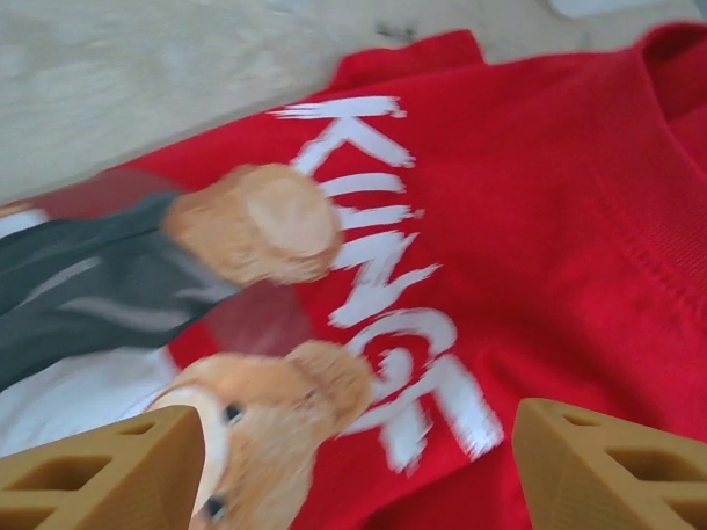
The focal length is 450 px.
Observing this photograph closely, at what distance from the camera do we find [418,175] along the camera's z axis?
0.214 metres

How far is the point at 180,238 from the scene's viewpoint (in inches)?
7.68

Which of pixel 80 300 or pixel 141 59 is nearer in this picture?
pixel 80 300

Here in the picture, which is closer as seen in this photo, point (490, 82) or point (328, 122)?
point (490, 82)

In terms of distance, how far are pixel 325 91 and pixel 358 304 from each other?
123 millimetres

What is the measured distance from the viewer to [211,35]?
243mm

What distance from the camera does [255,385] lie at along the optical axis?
200mm

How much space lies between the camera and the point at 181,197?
0.648ft

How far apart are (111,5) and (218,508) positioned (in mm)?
250

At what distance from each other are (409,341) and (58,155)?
0.180 m

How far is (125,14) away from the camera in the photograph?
0.230 metres

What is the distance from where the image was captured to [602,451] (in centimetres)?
6.9

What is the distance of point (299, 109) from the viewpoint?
0.221 meters

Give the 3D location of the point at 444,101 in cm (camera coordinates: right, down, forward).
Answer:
(4.3, -7.6, 20.9)

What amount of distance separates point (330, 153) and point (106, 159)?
0.349 feet

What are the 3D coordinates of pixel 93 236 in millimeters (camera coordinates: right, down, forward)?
(-106, -12, 182)

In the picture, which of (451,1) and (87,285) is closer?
(87,285)
